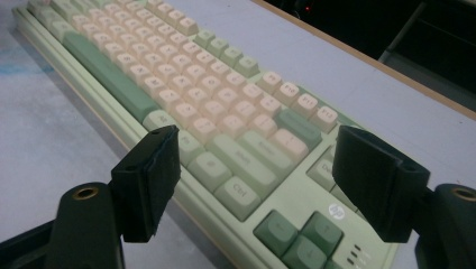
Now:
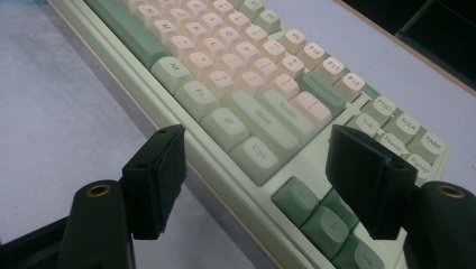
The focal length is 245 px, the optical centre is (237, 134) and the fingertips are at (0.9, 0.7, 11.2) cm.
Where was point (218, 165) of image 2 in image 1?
[204, 205]
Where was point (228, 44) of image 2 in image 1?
[210, 92]
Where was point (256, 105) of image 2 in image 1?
[236, 147]
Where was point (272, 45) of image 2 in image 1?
[250, 88]
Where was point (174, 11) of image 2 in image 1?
[162, 68]
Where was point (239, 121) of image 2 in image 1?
[221, 163]
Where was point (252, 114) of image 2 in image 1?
[232, 156]
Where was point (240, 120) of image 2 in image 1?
[222, 162]
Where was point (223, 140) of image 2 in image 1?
[207, 182]
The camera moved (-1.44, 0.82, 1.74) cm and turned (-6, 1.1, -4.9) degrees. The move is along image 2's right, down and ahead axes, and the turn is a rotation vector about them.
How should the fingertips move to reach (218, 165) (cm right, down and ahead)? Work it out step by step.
Same point in image 1: (204, 205)
Lens distortion: small
Without the rotation = (204, 205) rotated by (6, -1.1, 4.9) degrees = (195, 175)
Shift in x = 195 − 218 = -23 px
Pixels from centre = 195 − 237 = -42 px
Depth = (focal length × move right − pixels from centre × move ahead) ÷ shift = (245 × (-1.44) − (-42) × 1.74) ÷ (-23) = (-352.8 − (-73.08)) ÷ (-23) = -279.72 ÷ (-23) = 12.2 cm
Right of the camera = (x − centre x) × depth ÷ focal length = (218 − 237) × 12.2 ÷ 245 = -0.9 cm
Down from the camera = (y − centre y) × depth ÷ focal length = (165 − 134) × 12.2 ÷ 245 = 1.5 cm
Offset = (right, down, depth) − fingertips = (-0.9, 1.5, 12.2) − (0.9, 0.7, 11.2) = (-1.8, 0.8, 1.0) cm
Would closing now pinch that exact spot? maybe
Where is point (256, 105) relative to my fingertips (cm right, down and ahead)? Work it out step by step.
Same point in image 1: (236, 147)
Lens distortion: small
Without the rotation = (236, 147) rotated by (6, -1.1, 4.9) degrees = (231, 121)
Shift in x = 231 − 256 = -25 px
Pixels from centre = 231 − 237 = -6 px
Depth = (focal length × move right − pixels from centre × move ahead) ÷ shift = (245 × (-1.44) − (-6) × 1.74) ÷ (-25) = (-352.8 − (-10.44)) ÷ (-25) = -342.36 ÷ (-25) = 13.7 cm
Right of the camera = (x − centre x) × depth ÷ focal length = (256 − 237) × 13.7 ÷ 245 = 1.1 cm
Down from the camera = (y − centre y) × depth ÷ focal length = (105 − 134) × 13.7 ÷ 245 = -1.6 cm
Offset = (right, down, depth) − fingertips = (1.1, -1.6, 13.7) − (0.9, 0.7, 11.2) = (0.2, -2.3, 2.5) cm
Would closing now pinch that exact spot? no
